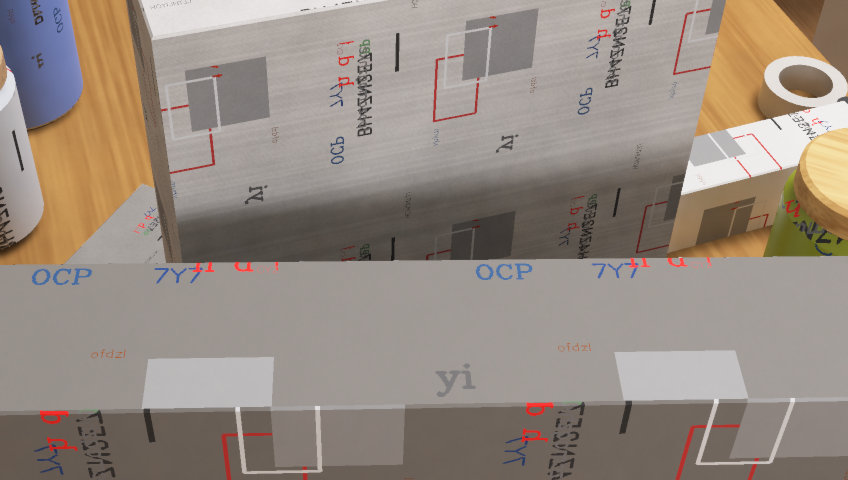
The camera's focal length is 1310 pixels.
Query: what depth is point (203,223) at
I need it in mm.
Result: 430 mm
Query: What's the camera depth reading for point (483,61)? I need it in mm.
Result: 422 mm
Query: distance camera point (808,230)
I need it in mm.
Result: 534 mm
Query: Distance to point (495,146) exceeds distance to point (296,23) by how much? I need it in mm.
Result: 63 mm
Query: How far off is point (296,23) from point (203,223)? I need it in mm.
Result: 80 mm
Query: Please tell me the depth of point (698,216) as seen from the camera. I need it in mm.
Result: 685 mm
